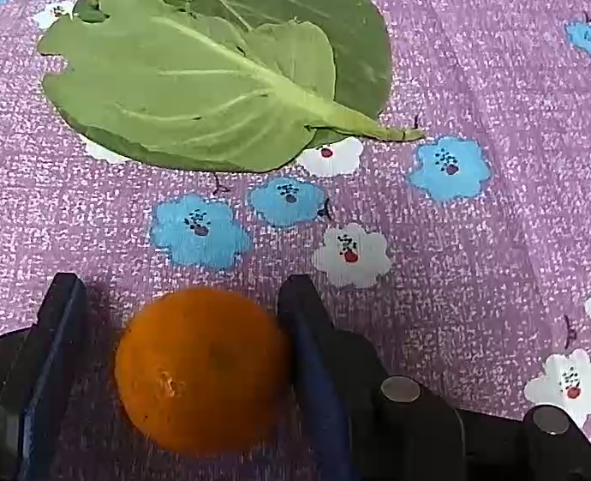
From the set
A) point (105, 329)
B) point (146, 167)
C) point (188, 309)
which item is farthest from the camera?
point (146, 167)

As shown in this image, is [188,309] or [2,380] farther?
[188,309]

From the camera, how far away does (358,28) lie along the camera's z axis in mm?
180

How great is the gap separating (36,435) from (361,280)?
89 millimetres

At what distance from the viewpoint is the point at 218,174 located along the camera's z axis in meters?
0.149

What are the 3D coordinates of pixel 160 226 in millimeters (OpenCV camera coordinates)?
(-36, -3, 139)

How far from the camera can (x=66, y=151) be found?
14.7 cm

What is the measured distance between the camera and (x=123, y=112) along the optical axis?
0.151 metres

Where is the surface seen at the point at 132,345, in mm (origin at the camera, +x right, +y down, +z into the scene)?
(-30, 20, 95)

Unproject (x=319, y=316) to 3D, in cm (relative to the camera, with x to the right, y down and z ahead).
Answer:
(0.5, 1.5, 10.3)

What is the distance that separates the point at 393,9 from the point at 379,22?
0.48 inches

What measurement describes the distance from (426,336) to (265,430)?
5.3 cm

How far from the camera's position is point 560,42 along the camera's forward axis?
0.187 metres

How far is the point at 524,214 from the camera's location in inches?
5.97

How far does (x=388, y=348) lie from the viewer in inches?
5.12

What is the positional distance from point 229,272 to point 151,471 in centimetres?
5.4

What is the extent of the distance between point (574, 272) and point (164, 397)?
12.1cm

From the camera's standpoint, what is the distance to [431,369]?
0.128 m

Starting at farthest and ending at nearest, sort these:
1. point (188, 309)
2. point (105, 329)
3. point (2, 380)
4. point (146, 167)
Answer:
point (146, 167), point (105, 329), point (188, 309), point (2, 380)

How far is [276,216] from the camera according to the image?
14.4 centimetres

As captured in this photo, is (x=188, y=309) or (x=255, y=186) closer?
(x=188, y=309)

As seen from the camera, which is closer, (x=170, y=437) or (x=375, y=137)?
(x=170, y=437)

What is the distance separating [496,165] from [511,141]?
1.3 centimetres
